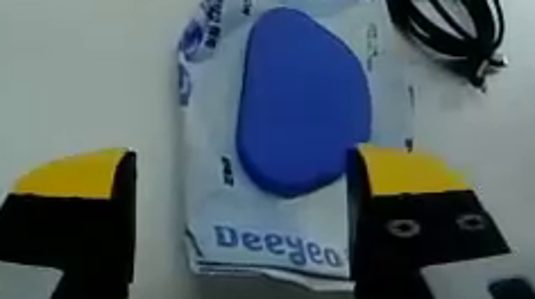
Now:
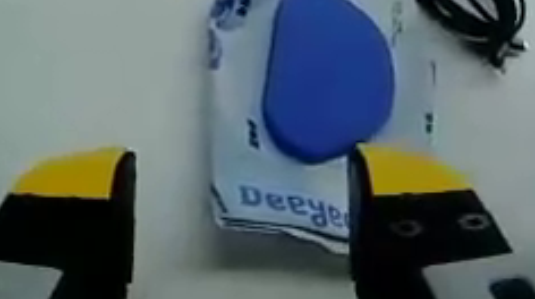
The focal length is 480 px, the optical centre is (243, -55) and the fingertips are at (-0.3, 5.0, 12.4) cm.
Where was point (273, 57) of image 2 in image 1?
[246, 89]
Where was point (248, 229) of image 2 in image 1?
[224, 273]
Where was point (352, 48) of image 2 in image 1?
[327, 75]
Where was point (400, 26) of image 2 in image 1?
[375, 49]
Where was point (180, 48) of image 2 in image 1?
[149, 84]
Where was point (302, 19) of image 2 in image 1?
[275, 47]
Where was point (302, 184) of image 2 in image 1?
[279, 221]
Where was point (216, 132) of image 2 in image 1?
[189, 171]
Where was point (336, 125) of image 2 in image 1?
[313, 157]
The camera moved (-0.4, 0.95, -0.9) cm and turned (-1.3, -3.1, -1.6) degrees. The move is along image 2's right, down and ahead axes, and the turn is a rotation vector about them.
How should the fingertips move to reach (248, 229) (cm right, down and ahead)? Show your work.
In image 1: (224, 273)
Lens distortion: too large to triangulate
Depth by eye: about 15.9 cm
Right of the camera: about 0.2 cm
Down from the camera: about 10.8 cm
From the fingertips = (right, down, depth) - fingertips = (0.2, 10.8, 15.9) - (-0.3, 5.0, 12.4) = (0.5, 5.8, 3.5) cm
Would closing now pinch that exact spot? no
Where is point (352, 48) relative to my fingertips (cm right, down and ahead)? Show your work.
In image 1: (327, 75)
Lens distortion: too large to triangulate
Depth by eye: about 26.1 cm
Right of the camera: about 6.1 cm
Down from the camera: about 5.8 cm
From the fingertips = (right, down, depth) - fingertips = (6.1, 5.8, 26.1) - (-0.3, 5.0, 12.4) = (6.4, 0.8, 13.7) cm
Would closing now pinch that exact spot? no
